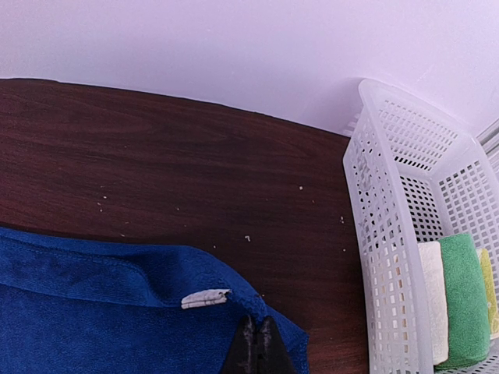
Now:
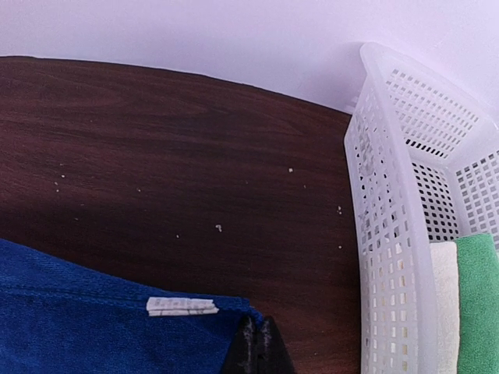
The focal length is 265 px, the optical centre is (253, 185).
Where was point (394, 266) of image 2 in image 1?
[390, 261]
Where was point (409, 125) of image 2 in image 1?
[397, 144]
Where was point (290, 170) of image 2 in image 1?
[300, 188]
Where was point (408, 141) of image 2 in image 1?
[396, 158]
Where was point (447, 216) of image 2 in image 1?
[432, 221]
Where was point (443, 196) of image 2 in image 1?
[428, 204]
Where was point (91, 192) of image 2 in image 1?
[134, 211]
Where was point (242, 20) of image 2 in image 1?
[258, 59]
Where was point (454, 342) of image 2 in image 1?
[444, 322]
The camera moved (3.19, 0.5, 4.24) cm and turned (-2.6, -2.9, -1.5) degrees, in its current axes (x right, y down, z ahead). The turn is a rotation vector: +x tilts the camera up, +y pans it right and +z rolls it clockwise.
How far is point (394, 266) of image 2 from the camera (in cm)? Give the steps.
In image 1: (390, 261)
Lens distortion: too large to triangulate
Depth: about 14.6 cm
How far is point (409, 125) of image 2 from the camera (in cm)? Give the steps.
In image 1: (397, 144)
Lens distortion: too large to triangulate
Depth: about 26.4 cm
